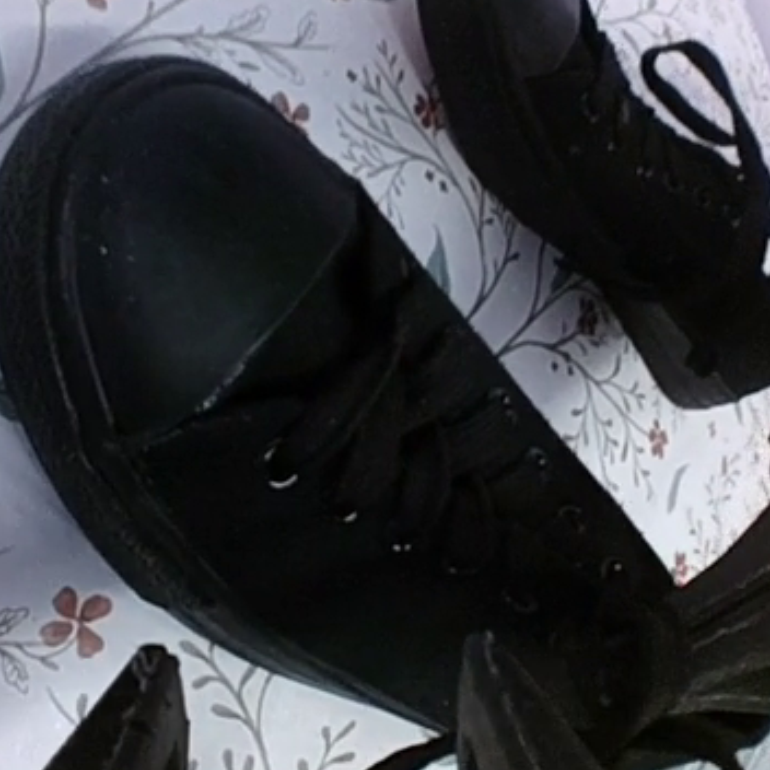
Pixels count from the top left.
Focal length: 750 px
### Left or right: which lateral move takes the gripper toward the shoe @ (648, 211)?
right

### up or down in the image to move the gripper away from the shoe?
down

